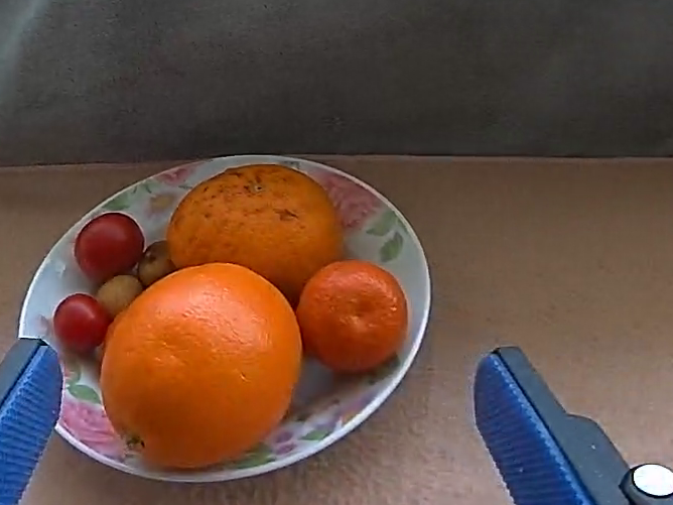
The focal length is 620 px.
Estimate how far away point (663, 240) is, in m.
0.263
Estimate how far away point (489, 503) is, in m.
0.192
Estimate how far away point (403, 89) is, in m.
0.301
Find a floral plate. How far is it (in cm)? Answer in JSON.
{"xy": [328, 406], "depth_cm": 21.7}
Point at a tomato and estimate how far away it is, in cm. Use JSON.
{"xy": [110, 243], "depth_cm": 28.0}
